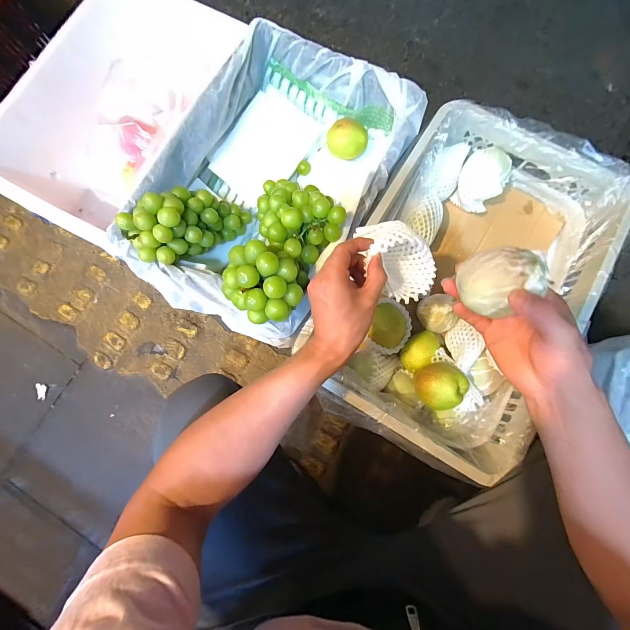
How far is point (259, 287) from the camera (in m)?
0.374
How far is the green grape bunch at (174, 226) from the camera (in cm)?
50.4
